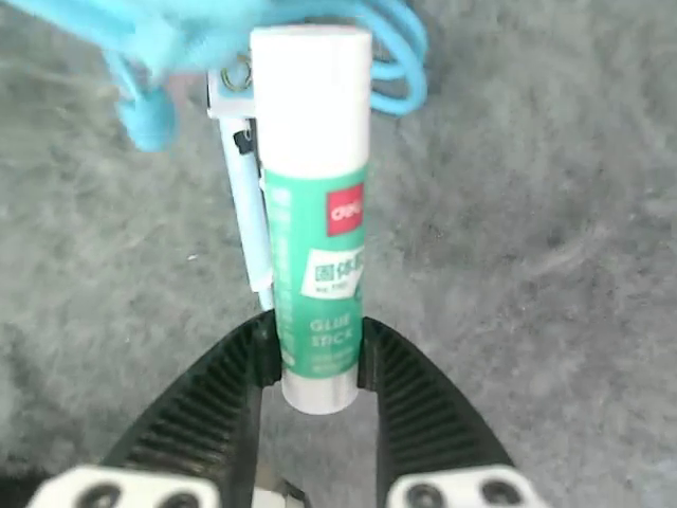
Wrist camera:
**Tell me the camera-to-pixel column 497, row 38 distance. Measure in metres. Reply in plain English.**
That's 0.174 m.

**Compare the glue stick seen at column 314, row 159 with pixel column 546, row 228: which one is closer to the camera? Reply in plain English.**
It's the glue stick seen at column 314, row 159.

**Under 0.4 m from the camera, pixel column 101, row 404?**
yes

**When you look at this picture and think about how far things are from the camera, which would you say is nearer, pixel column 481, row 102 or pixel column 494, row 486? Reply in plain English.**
Closer: pixel column 494, row 486

